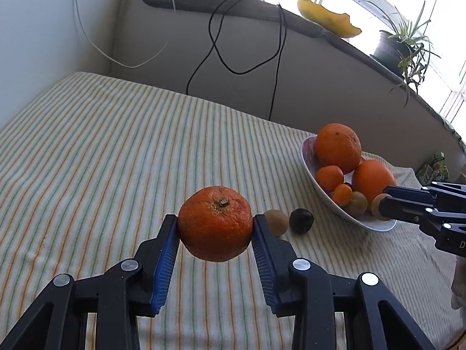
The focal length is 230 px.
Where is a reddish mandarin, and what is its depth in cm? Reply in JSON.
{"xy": [214, 223], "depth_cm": 9.9}
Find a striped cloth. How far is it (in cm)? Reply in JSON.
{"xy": [75, 159], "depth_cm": 20.1}
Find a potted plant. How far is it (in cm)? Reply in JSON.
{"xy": [399, 44], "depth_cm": 44.1}
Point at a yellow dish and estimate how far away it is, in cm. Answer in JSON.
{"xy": [328, 17], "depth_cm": 42.9}
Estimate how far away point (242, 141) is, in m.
0.311
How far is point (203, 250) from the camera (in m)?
0.101
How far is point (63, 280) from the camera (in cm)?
6.1
